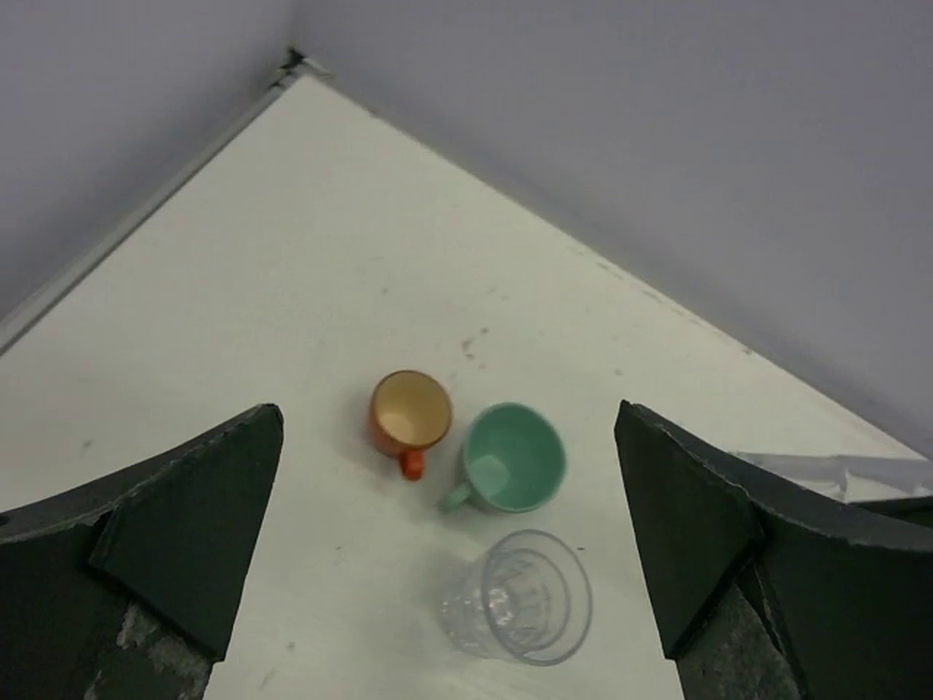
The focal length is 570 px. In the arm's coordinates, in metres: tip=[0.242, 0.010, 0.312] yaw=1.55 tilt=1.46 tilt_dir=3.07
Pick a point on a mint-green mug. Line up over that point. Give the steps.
Mint-green mug: pixel (513, 452)
Spot straight below the gripper: (274, 627)
Offset right in the picture ≈ 0.172 m
Offset up in the picture ≈ 0.149 m
Picture right, in the arm's axes = (cos(yaw), sin(yaw)) = (cos(1.55), sin(1.55)) = (0.021, 1.000)
Picture up, in the arm's axes = (-sin(yaw), cos(yaw)) = (-1.000, 0.021)
Move = offset right × picture right + offset up × picture up = 0.172 × (0.021, 1.000) + 0.149 × (-1.000, 0.021) = (-0.145, 0.175) m
Goal = tip + move = (0.242, 0.010) + (-0.145, 0.175) = (0.097, 0.185) m
Length of the move = √((-0.145)² + 0.175²) = 0.227 m
Lined up before moving (within 0.02 m)? 0.227 ≥ 0.02, so no
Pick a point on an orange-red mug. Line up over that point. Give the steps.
Orange-red mug: pixel (410, 404)
Spot straight below the gripper: (274, 627)
Offset right in the picture ≈ 0.066 m
Offset up in the picture ≈ 0.155 m
Picture right, in the arm's axes = (cos(yaw), sin(yaw)) = (cos(1.55), sin(1.55)) = (0.021, 1.000)
Picture up, in the arm's axes = (-sin(yaw), cos(yaw)) = (-1.000, 0.021)
Move = offset right × picture right + offset up × picture up = 0.066 × (0.021, 1.000) + 0.155 × (-1.000, 0.021) = (-0.154, 0.069) m
Goal = tip + move = (0.242, 0.010) + (-0.154, 0.069) = (0.088, 0.079) m
Length of the move = √((-0.154)² + 0.069²) = 0.169 m
Lined up before moving (within 0.02 m)? 0.169 ≥ 0.02, so no
